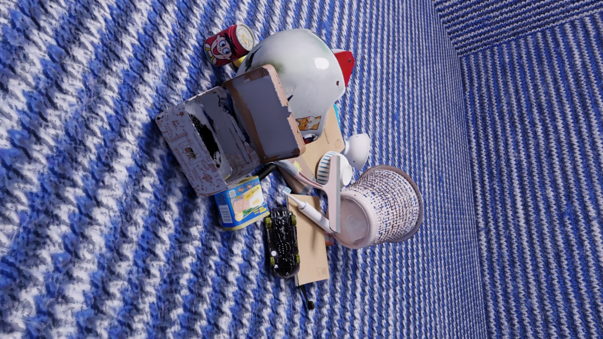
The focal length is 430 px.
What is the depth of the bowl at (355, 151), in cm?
134.1
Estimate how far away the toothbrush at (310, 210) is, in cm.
104.0
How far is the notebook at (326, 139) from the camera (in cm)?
119.4
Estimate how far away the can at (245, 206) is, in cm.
86.4
